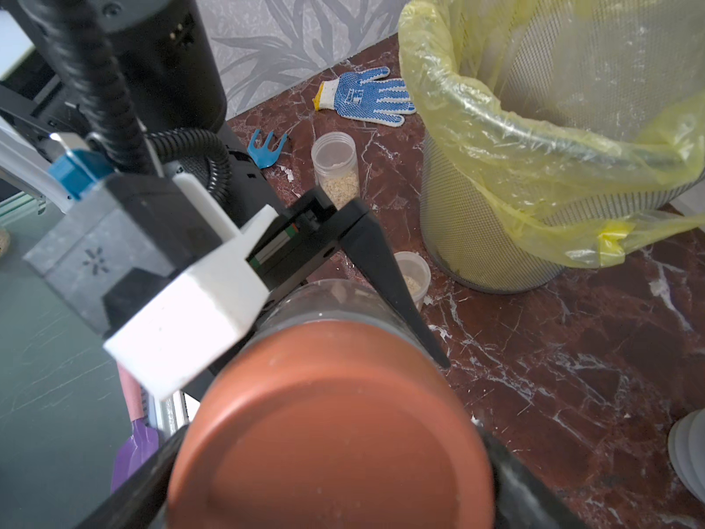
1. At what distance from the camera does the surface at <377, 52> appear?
0.682 m
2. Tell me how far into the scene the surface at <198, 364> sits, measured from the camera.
0.069 m
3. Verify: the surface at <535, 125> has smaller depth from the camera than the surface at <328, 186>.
yes
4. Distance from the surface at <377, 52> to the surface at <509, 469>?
0.782 m
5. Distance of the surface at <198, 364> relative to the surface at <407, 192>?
0.499 m
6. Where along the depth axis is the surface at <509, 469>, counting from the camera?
0.076 m
